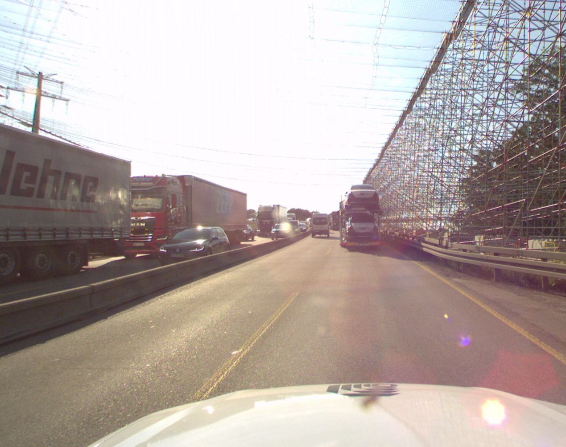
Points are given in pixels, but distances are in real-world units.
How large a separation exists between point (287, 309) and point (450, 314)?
2865 mm

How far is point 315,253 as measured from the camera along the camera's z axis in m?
22.1

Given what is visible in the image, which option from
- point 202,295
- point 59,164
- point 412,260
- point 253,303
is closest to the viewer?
point 253,303

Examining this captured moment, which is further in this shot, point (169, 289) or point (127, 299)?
point (169, 289)

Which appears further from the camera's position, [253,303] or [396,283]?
[396,283]

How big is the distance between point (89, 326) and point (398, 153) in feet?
197

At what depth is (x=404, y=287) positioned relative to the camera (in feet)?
33.0

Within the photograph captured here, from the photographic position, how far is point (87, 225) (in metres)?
15.2

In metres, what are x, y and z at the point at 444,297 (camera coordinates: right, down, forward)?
(3.31, 1.49, 8.38)

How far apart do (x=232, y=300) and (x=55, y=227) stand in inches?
295

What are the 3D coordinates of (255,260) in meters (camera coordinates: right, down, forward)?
(-1.01, 1.54, 18.94)

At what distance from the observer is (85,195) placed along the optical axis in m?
15.1

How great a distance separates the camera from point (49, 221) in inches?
533

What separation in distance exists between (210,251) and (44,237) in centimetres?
554

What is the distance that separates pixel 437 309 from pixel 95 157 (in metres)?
12.6

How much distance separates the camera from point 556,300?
295 inches

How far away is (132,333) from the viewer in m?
6.62

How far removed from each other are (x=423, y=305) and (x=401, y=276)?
416 centimetres

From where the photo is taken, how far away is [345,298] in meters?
8.77

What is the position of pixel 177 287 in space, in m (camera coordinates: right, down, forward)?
(-2.46, 1.55, 11.21)

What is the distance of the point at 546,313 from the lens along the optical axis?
651 cm

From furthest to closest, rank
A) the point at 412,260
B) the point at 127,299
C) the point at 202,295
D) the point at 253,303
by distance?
the point at 412,260, the point at 202,295, the point at 127,299, the point at 253,303

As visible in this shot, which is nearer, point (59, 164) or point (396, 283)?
point (396, 283)
